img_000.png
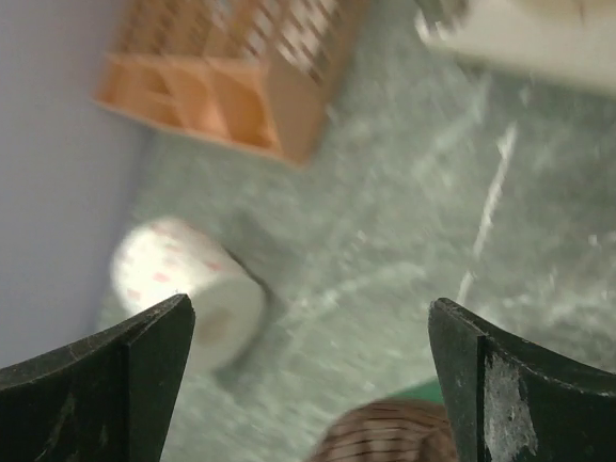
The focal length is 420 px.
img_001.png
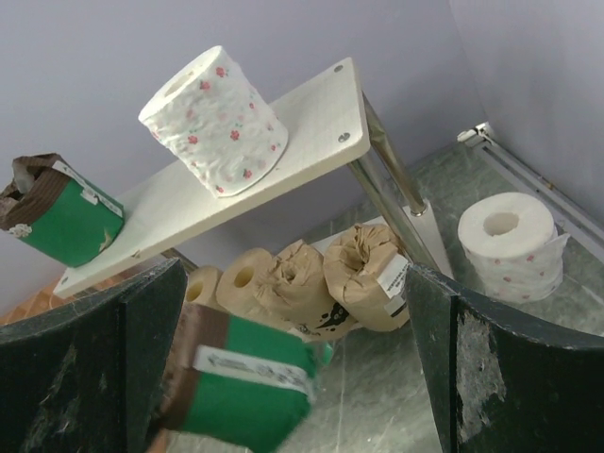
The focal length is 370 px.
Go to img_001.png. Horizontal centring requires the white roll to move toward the left.
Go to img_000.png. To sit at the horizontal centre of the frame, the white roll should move right.
